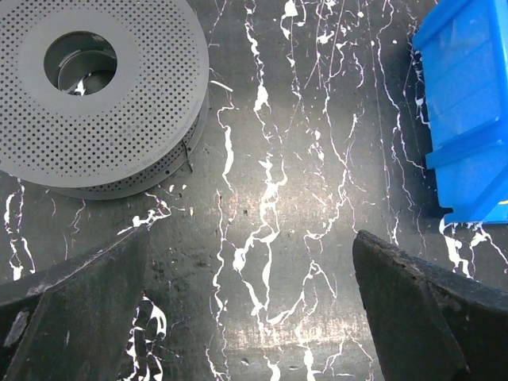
**Question:** Is the blue bin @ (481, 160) located on the left relative to the gripper in this image? True or false?
**Answer:** False.

**Question:** So is the grey spool @ (28, 51) left of the fingers, or right of them?
**Answer:** left

